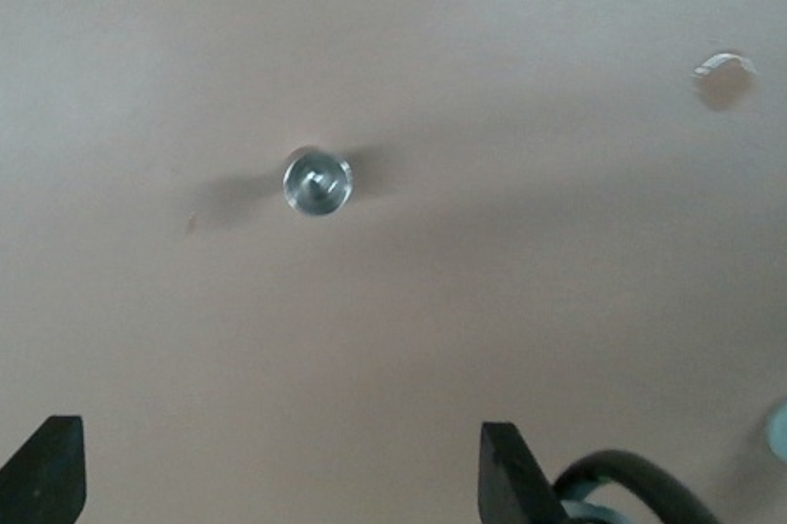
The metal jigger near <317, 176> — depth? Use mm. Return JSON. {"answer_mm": 510}
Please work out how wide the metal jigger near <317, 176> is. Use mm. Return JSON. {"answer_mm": 51}
